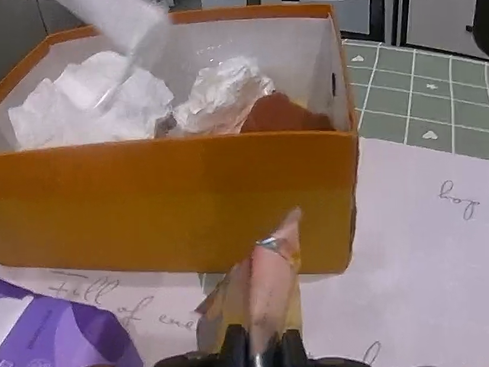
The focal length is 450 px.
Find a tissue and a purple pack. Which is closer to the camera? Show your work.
Tissue: at (224, 92), depth ≈ 32.6 cm
Purple pack: at (57, 337), depth ≈ 20.1 cm
Compare the depths: 20.1 < 32.6
Closer to the camera: purple pack
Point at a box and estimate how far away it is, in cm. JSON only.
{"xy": [188, 204], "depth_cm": 26.1}
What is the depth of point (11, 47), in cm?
215.6
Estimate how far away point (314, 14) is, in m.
0.367
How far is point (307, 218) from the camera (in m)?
0.264
